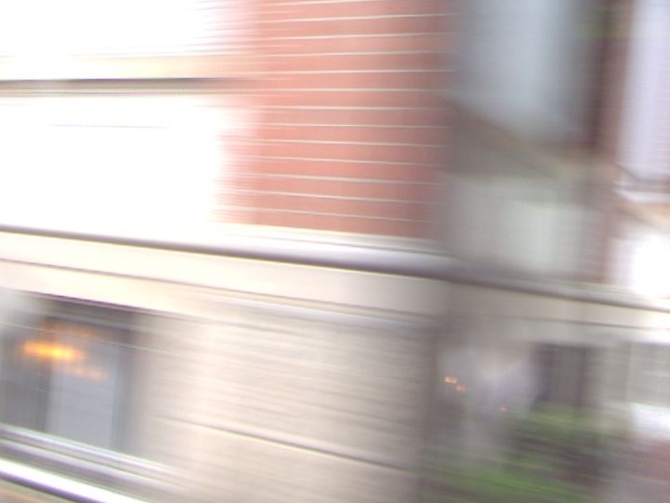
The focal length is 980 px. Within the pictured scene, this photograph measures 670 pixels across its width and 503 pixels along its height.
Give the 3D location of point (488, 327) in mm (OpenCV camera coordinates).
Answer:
(827, 396, 5322)

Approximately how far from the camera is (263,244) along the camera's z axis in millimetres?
4476

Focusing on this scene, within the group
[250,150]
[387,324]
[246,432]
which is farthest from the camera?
[250,150]

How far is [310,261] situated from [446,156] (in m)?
0.86

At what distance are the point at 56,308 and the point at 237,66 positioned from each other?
1744mm

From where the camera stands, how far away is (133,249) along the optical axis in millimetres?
5000

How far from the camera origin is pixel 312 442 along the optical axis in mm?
4182

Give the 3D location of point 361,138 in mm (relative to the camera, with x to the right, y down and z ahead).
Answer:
(118, -474, 4343)

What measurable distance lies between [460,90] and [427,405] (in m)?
1.44

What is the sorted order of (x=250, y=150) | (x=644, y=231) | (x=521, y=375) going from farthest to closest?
(x=644, y=231), (x=521, y=375), (x=250, y=150)

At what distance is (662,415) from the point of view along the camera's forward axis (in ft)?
28.2

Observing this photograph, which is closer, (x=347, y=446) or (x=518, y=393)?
(x=347, y=446)

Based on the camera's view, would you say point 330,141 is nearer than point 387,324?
No

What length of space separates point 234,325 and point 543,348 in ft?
8.40

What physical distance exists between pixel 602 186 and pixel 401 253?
12.3 feet

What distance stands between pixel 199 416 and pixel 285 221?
3.13 ft

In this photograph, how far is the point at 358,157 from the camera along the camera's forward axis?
14.2 ft

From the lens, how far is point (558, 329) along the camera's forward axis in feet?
21.3

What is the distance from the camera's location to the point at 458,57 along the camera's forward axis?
4628 millimetres

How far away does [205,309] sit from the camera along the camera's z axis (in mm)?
4540

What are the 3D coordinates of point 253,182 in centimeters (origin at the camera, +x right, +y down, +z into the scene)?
(-38, -31, 462)

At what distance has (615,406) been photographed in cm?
742

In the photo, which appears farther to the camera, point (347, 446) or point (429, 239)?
point (429, 239)
